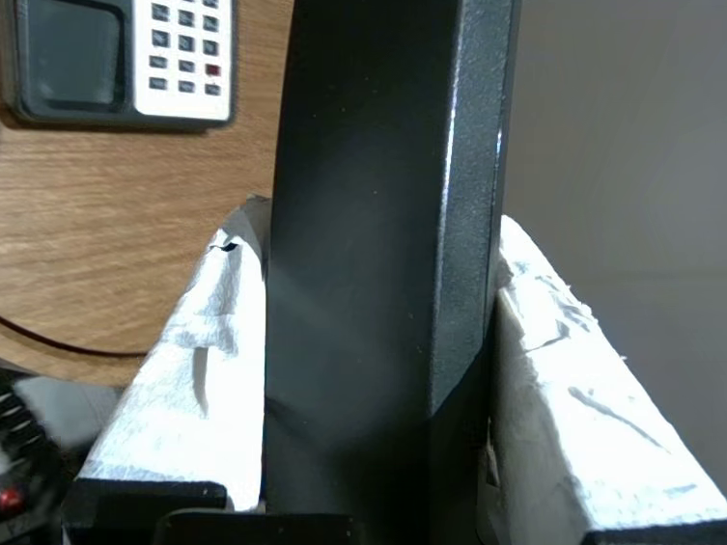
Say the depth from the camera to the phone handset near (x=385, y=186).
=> 0.102 m.
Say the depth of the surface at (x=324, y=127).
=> 0.107 m.
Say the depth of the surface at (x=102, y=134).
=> 0.379 m.
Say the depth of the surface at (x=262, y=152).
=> 0.513 m.
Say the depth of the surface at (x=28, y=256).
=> 0.352 m.
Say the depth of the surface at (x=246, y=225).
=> 0.115 m.
